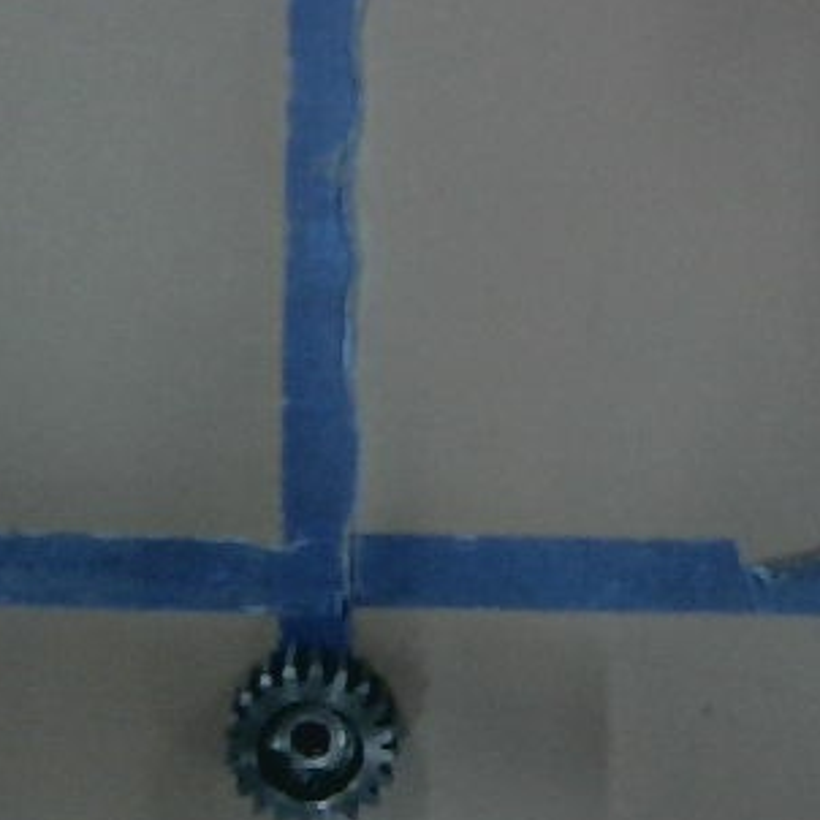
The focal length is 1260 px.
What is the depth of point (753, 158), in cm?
15.9
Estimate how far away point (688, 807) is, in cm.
17.0
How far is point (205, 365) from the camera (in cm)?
16.2
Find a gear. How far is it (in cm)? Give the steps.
Pixel: (313, 737)
Edges: (229, 732), (396, 749)
Apparent size = √((396 − 229)² + (749 − 732)²) = 168 px
True size ≈ 2.1 cm
Distance = focal length × true size ÷ apparent size = 1260 × 2.1 ÷ 168 = 15.8 cm
